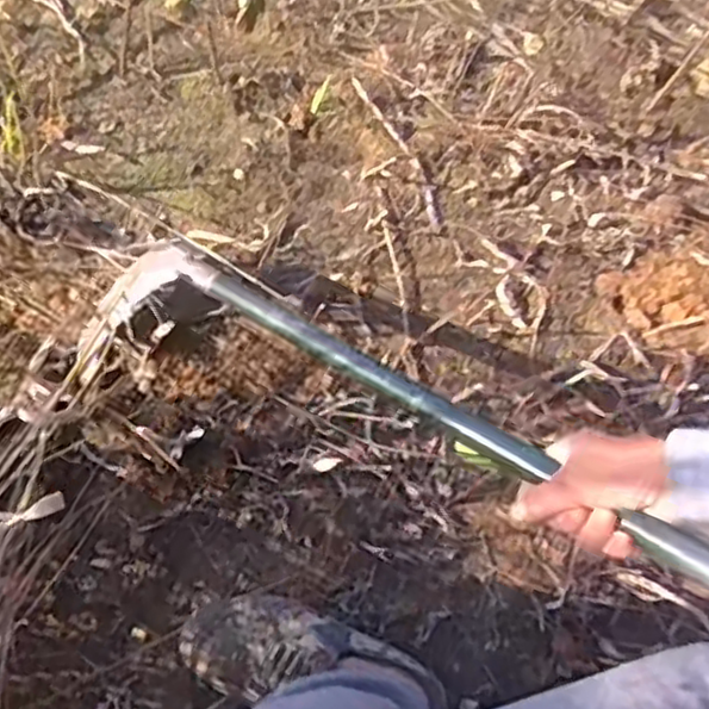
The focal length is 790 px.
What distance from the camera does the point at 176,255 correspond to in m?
0.809

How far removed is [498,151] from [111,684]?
0.740 meters

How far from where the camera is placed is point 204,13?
41.12 inches

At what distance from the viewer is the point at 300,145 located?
0.987m

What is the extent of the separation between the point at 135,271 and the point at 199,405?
0.162 metres

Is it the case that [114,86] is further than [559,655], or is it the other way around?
[114,86]

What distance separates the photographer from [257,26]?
1033mm

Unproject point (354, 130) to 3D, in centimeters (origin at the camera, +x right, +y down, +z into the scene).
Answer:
(0.0, -28.6, 99.6)

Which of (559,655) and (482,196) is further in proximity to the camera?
(482,196)

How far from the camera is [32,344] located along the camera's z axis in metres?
0.855

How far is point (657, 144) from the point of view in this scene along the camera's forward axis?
1049 mm

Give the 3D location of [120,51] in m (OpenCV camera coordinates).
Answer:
(-0.307, -0.398, 1.009)

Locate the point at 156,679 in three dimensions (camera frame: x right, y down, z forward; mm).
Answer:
(-191, 311, 786)

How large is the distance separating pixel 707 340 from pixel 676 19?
1.515ft

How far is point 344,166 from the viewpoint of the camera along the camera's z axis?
0.988 metres

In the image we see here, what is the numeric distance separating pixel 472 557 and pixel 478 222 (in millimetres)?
392

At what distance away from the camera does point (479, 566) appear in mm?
859

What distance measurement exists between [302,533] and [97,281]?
1.140 feet

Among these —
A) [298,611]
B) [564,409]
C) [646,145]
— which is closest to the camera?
[298,611]

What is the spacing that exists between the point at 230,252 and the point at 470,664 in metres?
0.514

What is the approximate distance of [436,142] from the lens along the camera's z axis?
99.2 centimetres

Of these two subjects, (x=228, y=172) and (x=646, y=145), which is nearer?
(x=228, y=172)

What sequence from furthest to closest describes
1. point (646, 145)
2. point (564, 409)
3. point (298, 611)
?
point (646, 145) > point (564, 409) > point (298, 611)
